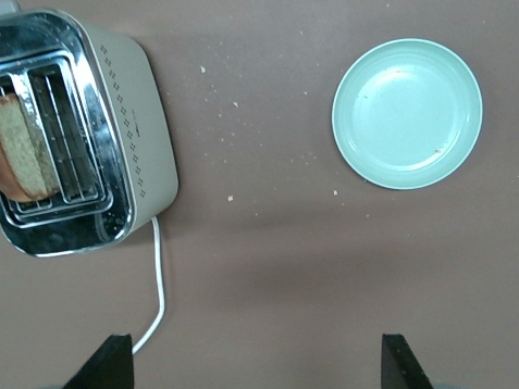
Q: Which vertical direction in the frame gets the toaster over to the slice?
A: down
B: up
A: A
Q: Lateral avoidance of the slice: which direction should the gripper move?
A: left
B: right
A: B
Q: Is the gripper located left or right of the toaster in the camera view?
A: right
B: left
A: A
